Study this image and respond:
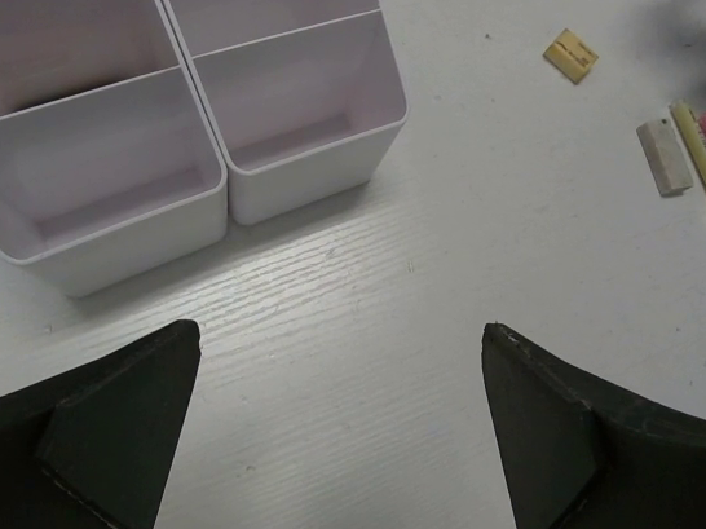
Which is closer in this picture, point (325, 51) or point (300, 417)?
point (325, 51)

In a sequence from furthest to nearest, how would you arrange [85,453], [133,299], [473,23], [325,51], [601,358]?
[473,23] > [601,358] > [133,299] > [325,51] > [85,453]

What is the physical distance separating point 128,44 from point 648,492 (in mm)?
277

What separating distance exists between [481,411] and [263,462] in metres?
0.13

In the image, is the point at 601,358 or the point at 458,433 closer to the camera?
the point at 458,433

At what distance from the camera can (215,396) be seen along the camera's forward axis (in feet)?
0.86

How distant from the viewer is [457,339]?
11.75 inches

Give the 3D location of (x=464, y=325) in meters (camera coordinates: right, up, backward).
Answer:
(0.067, -0.036, -0.302)

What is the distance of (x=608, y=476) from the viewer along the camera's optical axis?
7.3cm

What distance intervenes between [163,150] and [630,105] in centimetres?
33.2

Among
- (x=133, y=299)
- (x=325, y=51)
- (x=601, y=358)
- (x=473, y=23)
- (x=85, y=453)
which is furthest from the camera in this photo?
(x=473, y=23)

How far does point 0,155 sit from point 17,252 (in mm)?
40

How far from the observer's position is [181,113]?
0.760ft

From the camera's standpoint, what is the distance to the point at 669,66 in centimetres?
39.6

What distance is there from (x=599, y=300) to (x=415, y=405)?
0.469 ft

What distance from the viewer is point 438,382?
0.949 feet

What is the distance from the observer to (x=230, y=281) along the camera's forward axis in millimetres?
281

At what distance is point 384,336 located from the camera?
0.951ft

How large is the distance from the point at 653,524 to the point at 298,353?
0.23m

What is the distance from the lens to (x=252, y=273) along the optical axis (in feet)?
0.93

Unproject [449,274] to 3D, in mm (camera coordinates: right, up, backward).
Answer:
(59, -6, -309)

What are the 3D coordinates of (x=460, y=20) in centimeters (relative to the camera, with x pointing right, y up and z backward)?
(7.7, 17.5, -36.6)
